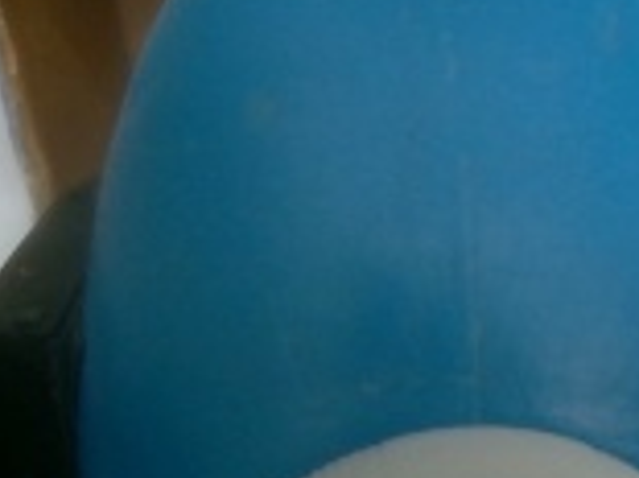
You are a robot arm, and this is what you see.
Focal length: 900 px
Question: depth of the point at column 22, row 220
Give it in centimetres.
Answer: 46.1

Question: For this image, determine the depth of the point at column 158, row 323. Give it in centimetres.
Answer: 7.0

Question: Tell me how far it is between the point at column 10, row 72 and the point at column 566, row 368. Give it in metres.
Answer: 0.249

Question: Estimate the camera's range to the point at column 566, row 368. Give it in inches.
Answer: 2.5

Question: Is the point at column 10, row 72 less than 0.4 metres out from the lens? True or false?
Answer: true

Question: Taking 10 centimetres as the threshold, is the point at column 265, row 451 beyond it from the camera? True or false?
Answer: false

